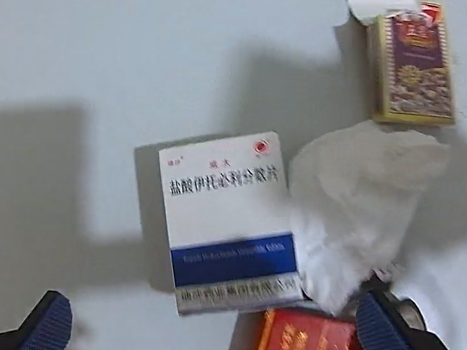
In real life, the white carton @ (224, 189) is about 8.1 centimeters long.
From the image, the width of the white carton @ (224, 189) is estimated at 5.7 centimeters.
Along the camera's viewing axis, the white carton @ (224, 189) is 18.1 centimeters out.
